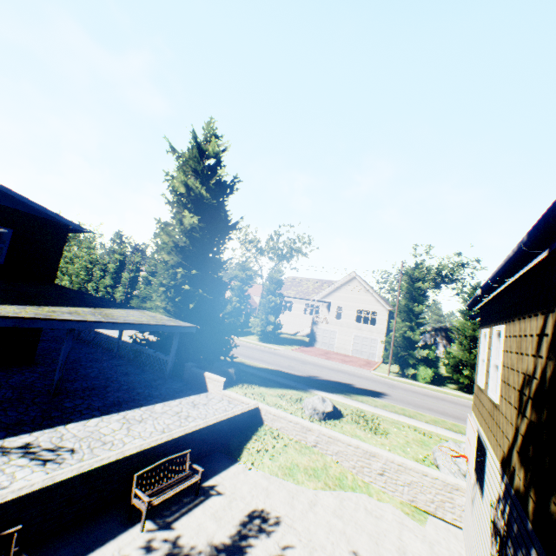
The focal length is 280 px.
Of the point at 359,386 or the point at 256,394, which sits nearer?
the point at 256,394

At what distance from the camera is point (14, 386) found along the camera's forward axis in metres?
10.7

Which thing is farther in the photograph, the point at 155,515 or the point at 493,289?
the point at 155,515

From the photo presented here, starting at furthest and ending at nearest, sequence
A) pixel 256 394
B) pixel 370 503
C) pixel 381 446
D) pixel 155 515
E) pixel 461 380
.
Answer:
1. pixel 461 380
2. pixel 256 394
3. pixel 381 446
4. pixel 370 503
5. pixel 155 515

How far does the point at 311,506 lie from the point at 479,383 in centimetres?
608

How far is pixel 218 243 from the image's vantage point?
17.1 meters

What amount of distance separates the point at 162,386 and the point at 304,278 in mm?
41710

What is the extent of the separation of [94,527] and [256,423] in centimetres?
668

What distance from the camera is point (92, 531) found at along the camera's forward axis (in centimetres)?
624

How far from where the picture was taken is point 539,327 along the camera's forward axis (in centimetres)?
381

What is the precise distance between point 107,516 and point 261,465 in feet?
15.9

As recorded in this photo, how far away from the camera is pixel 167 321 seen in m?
14.2

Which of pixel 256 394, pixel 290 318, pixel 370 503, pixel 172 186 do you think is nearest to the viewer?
pixel 370 503

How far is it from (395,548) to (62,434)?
9.65 m

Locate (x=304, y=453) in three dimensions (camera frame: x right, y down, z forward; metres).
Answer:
(1.01, 6.71, 10.61)

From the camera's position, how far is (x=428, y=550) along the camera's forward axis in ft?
24.3

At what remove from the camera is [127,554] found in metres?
5.84

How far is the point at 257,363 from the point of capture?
22.7 metres

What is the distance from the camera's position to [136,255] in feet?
184

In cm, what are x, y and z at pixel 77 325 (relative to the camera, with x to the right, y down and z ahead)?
(-750, 177, 1041)

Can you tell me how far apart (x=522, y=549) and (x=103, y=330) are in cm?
2970

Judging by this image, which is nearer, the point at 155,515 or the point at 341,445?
the point at 155,515

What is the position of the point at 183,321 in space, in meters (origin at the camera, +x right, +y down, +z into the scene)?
(-5.71, 2.61, 16.84)
